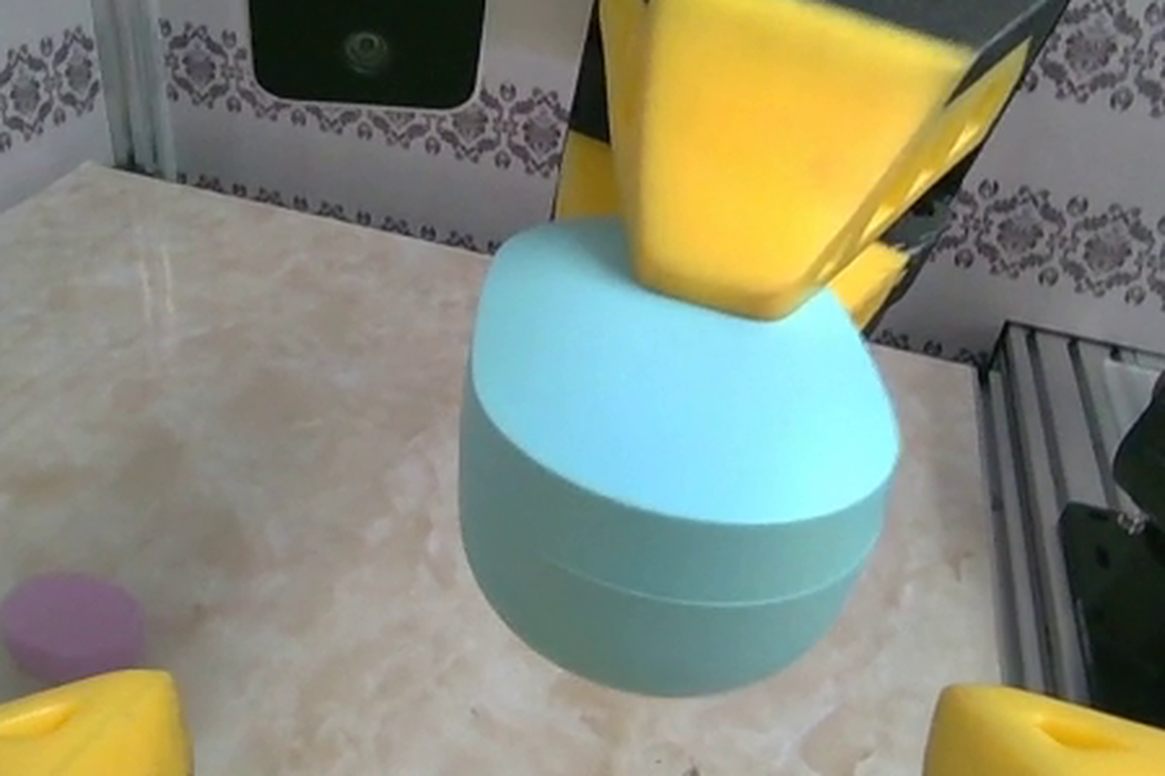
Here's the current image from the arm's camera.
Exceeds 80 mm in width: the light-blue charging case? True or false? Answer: false
